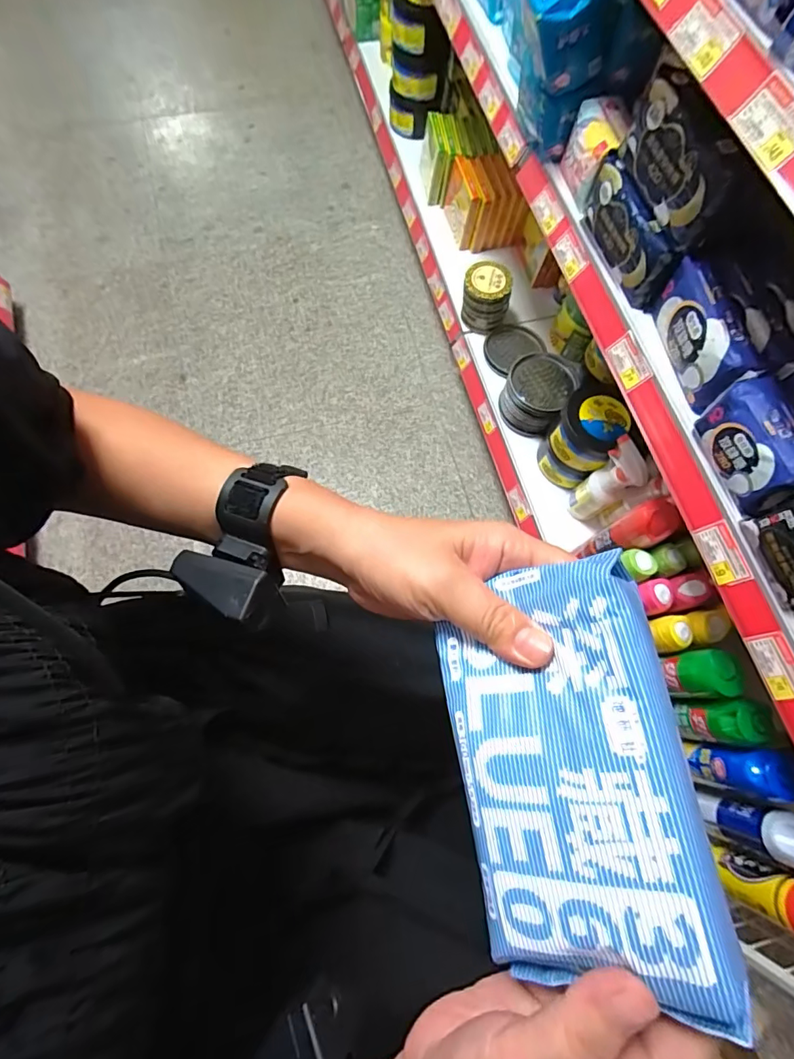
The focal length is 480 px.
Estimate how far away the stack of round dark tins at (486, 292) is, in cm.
106.8
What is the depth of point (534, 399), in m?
0.961
